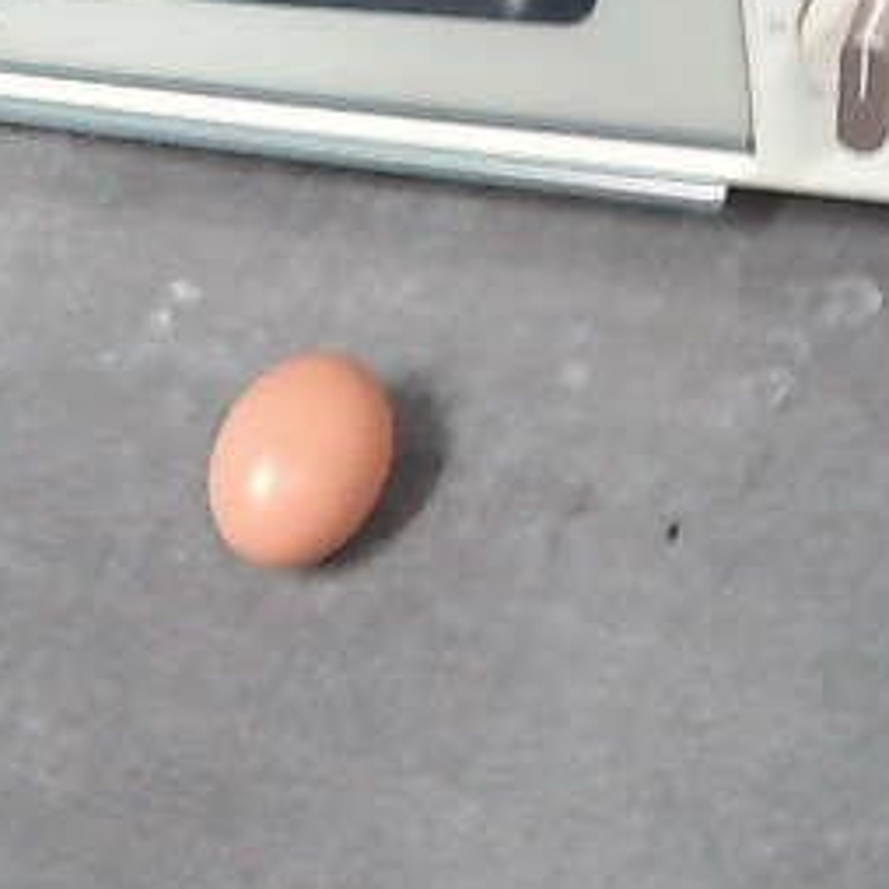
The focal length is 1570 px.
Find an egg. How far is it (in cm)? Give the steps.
Location: (302, 446)
Opposite edges: (265, 566), (336, 354)
Size in the image = sqrt((336 - 265)^2 + (566 - 354)^2) = 224 px
Physical size: about 5.7 cm
Depth = focal length * physical size / size in the image = 1570 * 5.7 / 224 = 40.0 cm
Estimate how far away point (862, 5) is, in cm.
31.9
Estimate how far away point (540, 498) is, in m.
0.393
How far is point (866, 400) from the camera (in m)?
0.376
